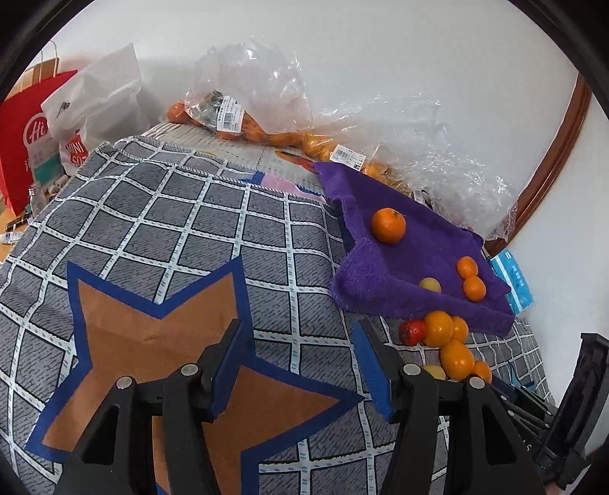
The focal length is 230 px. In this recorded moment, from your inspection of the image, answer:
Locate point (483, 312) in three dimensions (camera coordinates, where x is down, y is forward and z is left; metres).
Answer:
(0.056, 0.212, -0.217)

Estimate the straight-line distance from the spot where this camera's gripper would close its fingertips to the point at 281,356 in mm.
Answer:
22

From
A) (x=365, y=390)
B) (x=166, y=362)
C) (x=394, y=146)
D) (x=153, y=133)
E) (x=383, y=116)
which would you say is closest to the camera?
(x=166, y=362)

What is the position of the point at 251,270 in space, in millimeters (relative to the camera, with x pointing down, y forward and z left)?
(4, 162, 35)

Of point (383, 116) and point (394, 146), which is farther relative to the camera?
point (394, 146)

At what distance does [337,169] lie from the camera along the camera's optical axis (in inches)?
11.04

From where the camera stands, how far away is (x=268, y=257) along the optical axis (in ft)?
0.584

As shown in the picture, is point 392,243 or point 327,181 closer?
point 392,243

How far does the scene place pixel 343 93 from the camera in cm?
35.8

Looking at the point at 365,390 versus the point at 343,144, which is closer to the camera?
the point at 365,390

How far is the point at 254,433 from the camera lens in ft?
0.300

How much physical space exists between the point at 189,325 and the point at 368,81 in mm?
488

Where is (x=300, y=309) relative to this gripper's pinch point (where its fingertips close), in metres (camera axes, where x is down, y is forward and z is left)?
(-0.005, 0.024, 0.000)

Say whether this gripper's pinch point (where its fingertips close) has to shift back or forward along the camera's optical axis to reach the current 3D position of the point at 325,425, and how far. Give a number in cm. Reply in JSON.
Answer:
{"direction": "back", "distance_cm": 2.4}

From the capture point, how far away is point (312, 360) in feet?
0.440

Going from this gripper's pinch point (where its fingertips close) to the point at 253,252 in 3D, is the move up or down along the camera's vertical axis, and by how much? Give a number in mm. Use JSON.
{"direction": "up", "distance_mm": 44}

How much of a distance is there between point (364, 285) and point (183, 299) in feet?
0.400

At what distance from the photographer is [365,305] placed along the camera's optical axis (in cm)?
17.5

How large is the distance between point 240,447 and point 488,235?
726 mm

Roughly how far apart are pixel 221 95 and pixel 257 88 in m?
0.077

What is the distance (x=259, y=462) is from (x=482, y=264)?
0.455m

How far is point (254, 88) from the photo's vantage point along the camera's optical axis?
208 millimetres

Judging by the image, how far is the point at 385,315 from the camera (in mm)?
185

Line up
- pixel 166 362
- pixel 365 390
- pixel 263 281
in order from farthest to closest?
pixel 263 281, pixel 365 390, pixel 166 362

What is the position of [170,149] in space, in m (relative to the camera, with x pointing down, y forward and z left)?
(-0.134, 0.218, 0.151)

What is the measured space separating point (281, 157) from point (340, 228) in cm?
15.0

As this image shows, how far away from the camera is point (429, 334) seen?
178 mm
